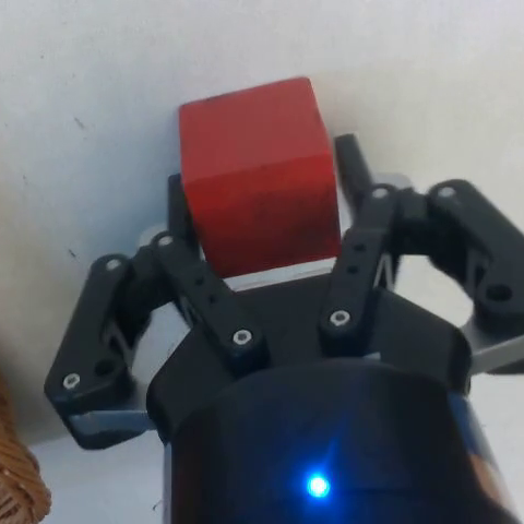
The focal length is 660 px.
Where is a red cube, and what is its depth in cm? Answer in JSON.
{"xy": [258, 171], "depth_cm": 21.3}
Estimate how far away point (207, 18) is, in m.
0.229
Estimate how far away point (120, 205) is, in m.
0.284
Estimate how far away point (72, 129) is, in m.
0.257
